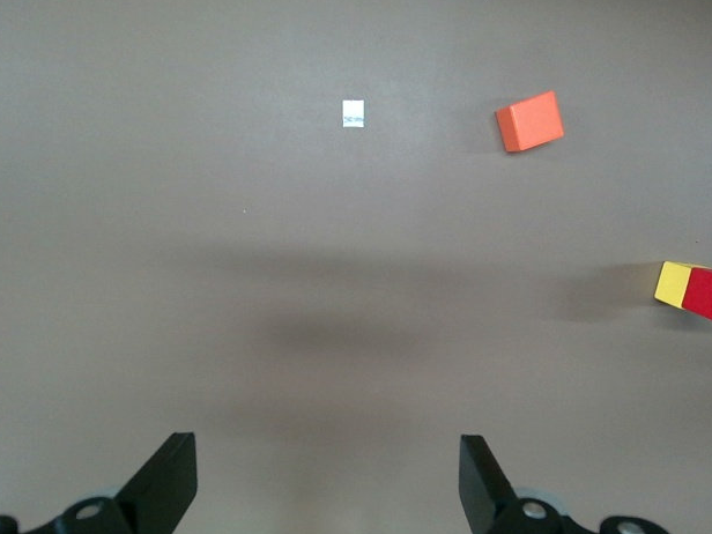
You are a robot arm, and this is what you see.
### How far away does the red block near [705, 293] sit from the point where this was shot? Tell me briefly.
489 mm or so.

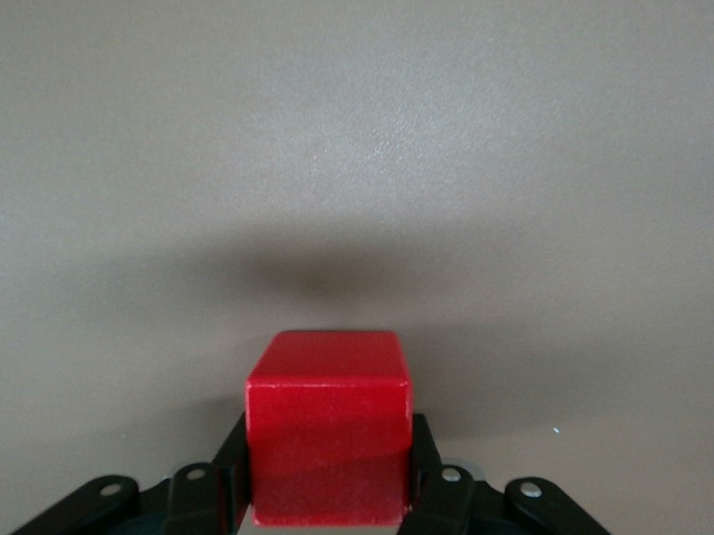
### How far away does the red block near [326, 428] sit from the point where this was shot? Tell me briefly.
127 mm or so.

